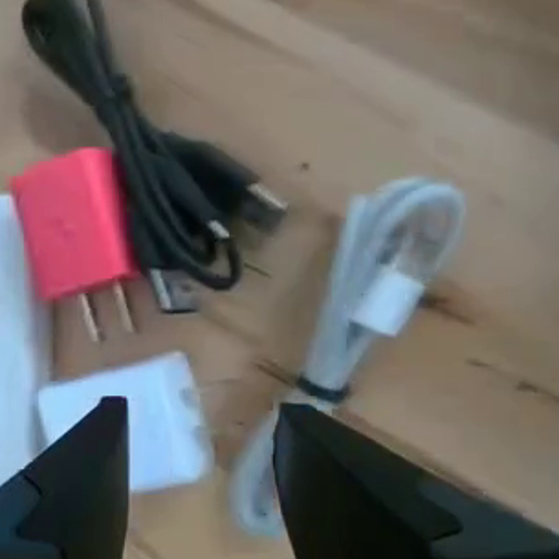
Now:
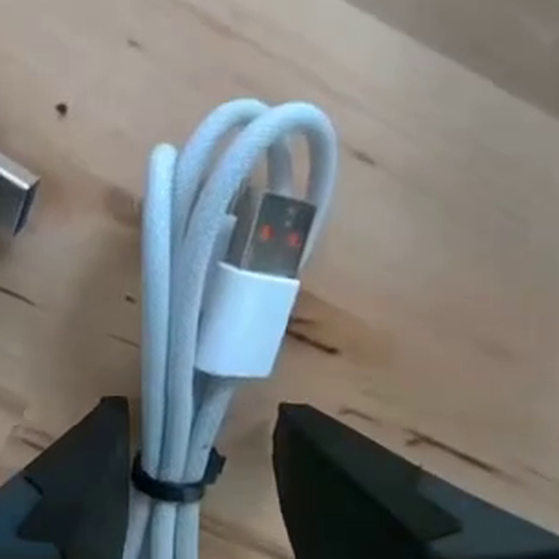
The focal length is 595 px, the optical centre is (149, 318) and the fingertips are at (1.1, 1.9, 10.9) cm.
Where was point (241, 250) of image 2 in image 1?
[393, 261]
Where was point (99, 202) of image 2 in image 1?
[322, 222]
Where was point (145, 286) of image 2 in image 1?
[333, 274]
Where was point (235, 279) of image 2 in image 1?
[386, 277]
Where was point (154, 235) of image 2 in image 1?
[344, 247]
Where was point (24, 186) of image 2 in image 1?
[286, 206]
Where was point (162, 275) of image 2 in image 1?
[344, 269]
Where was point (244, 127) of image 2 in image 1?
[405, 195]
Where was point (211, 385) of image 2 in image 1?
[359, 334]
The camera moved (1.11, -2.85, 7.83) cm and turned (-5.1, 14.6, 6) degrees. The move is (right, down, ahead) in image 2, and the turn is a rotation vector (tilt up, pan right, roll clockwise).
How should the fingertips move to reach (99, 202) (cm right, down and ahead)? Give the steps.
In image 1: (322, 222)
Lens distortion: small
Corrected for the turn = (322, 222) rotated by (5.1, -14.6, -6) degrees = (154, 162)
Disparity in x = 154 − 99 = 55 px
Pixels from centre = 154 − 149 = 5 px
Depth = (focal length × move right − pixels from centre × move ahead) ÷ disparity = (595 × 1.11 − 5 × 7.83) ÷ 55 = (660.45 − 39.15) ÷ 55 = 621.3 ÷ 55 = 11.3 cm
Right of the camera = (x − centre x) × depth ÷ focal length = (99 − 149) × 11.3 ÷ 595 = -0.9 cm
Down from the camera = (y − centre y) × depth ÷ focal length = (202 − 318) × 11.3 ÷ 595 = -2.2 cm
From the fingertips = (right, down, depth) − fingertips = (-0.9, -2.2, 11.3) − (1.1, 1.9, 10.9) = (-2.0, -4.1, 0.4) cm
Is that point where the fingertips would close? no
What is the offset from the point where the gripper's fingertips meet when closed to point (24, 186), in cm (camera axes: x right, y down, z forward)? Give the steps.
In image 1: (286, 206)
Lens distortion: small
Corrected for the turn = (286, 206) rotated by (5.1, -14.6, -6) degrees = (118, 147)
Disparity in x = 118 − 24 = 94 px
Pixels from centre = 118 − 149 = -31 px
Depth = (focal length × move right − pixels from centre × move ahead) ÷ disparity = (595 × 1.11 − (-31) × 7.83) ÷ 94 = (660.45 − (-242.73)) ÷ 94 = 903.18 ÷ 94 = 9.6 cm
Right of the camera = (x − centre x) × depth ÷ focal length = (24 − 149) × 9.6 ÷ 595 = -2.0 cm
Down from the camera = (y − centre y) × depth ÷ focal length = (186 − 318) × 9.6 ÷ 595 = -2.1 cm
From the fingertips = (right, down, depth) − fingertips = (-2.0, -2.1, 9.6) − (1.1, 1.9, 10.9) = (-3.1, -4.0, -1.3) cm
Is that point where the fingertips would close? no
